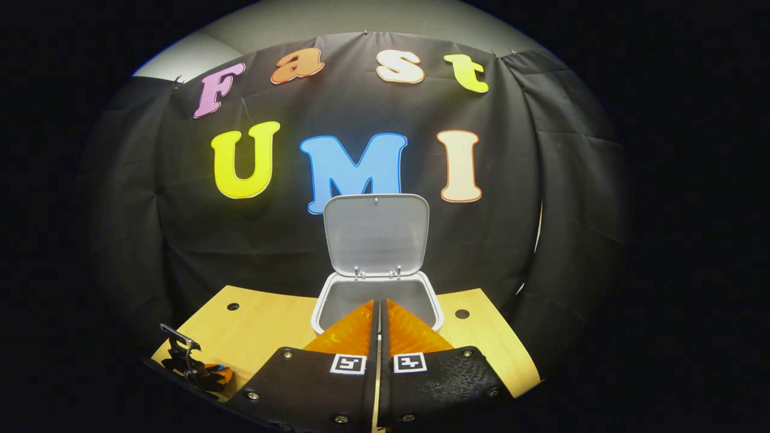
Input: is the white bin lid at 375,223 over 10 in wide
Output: Nope
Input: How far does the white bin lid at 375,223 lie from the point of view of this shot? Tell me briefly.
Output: 13.9 in.
